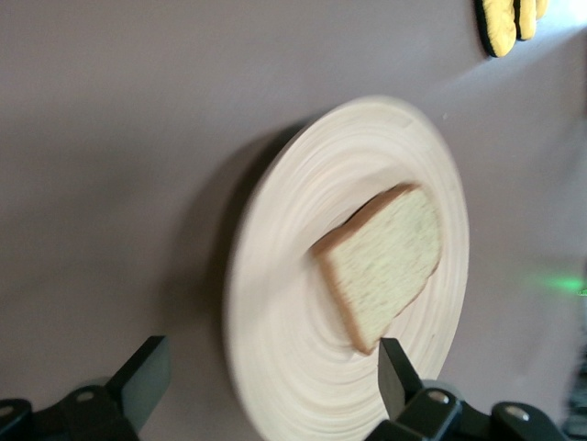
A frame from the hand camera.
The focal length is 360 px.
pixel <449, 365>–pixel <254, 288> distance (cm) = 37.1
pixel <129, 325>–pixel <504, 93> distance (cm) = 59.8
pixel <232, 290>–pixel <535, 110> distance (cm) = 67.2
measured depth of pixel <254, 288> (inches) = 9.3
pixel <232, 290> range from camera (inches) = 8.6
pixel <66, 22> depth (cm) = 18.5
